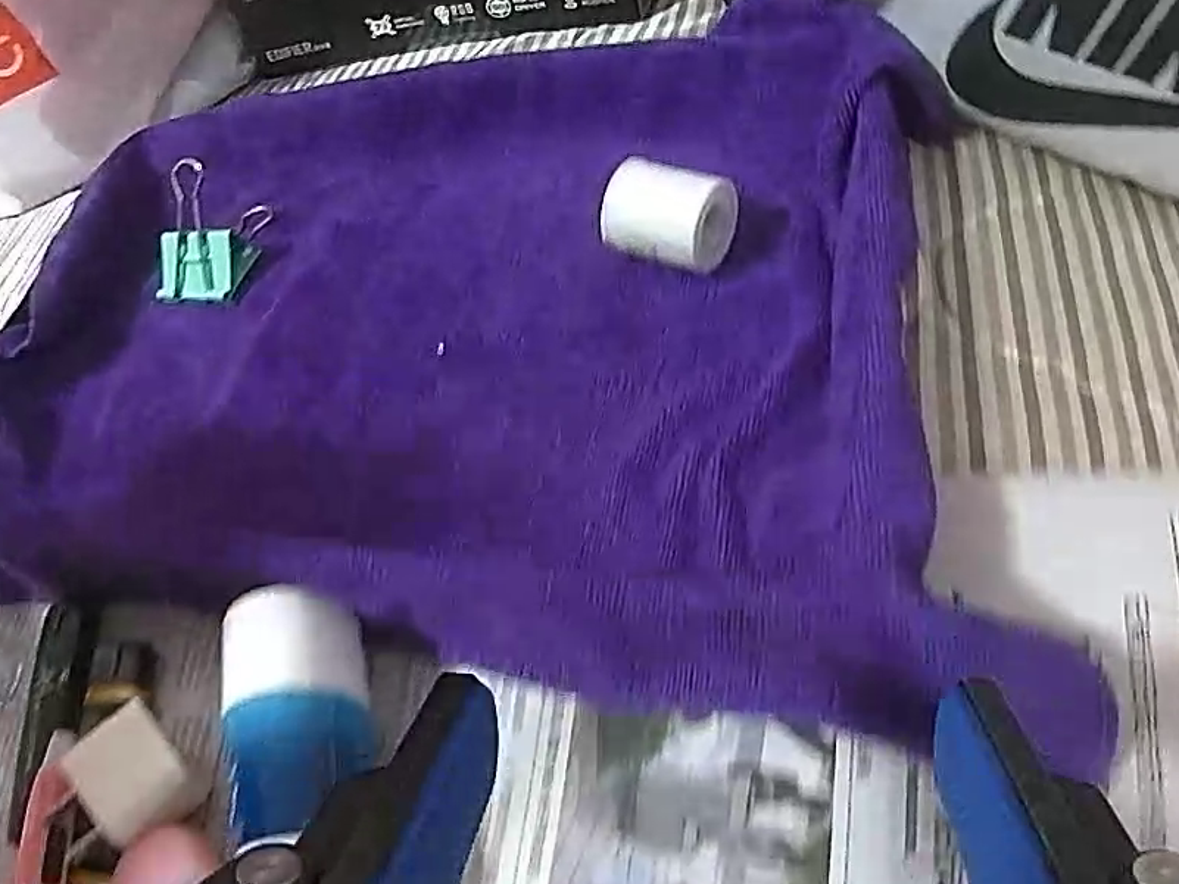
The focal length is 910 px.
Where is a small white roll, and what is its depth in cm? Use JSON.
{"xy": [668, 215], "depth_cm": 25.1}
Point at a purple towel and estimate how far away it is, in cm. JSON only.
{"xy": [462, 406], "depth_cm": 25.3}
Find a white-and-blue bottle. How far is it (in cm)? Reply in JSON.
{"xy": [293, 700], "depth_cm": 17.7}
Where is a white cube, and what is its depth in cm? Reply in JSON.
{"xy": [131, 767], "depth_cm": 17.7}
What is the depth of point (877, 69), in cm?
25.8
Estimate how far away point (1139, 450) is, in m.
0.22
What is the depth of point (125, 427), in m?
0.27
